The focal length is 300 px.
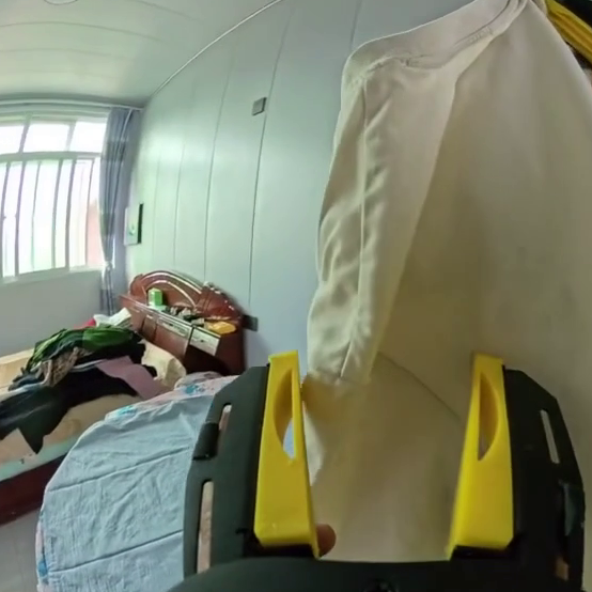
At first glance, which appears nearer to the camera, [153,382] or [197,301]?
[153,382]

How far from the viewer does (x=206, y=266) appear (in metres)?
2.73

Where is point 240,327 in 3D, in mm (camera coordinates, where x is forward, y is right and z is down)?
(2374, -434, 233)

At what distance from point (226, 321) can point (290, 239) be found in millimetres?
870

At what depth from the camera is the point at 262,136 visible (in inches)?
85.47

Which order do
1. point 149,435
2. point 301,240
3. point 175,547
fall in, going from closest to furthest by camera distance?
point 175,547
point 149,435
point 301,240

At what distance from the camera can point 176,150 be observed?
3.13 meters

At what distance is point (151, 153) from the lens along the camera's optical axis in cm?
366.1

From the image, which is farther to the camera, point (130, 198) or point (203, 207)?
point (130, 198)

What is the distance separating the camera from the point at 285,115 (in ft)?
6.58

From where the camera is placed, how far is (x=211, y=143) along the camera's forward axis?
2.66 m

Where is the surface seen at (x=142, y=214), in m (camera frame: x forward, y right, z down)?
(3.773, -2.026, -1.103)

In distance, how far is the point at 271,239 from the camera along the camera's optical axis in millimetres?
2112

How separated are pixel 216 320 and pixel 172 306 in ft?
3.02

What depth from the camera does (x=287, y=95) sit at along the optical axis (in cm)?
199.8

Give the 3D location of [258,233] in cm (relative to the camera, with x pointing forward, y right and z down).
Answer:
(221.2, -28.2, -45.0)

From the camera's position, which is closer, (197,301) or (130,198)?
(197,301)

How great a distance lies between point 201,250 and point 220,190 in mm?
565

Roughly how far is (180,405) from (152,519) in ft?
2.09

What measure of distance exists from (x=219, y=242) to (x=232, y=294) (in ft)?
1.51

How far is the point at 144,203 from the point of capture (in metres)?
3.74

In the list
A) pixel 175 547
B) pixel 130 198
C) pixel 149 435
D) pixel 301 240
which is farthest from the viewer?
pixel 130 198

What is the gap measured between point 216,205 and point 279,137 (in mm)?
832
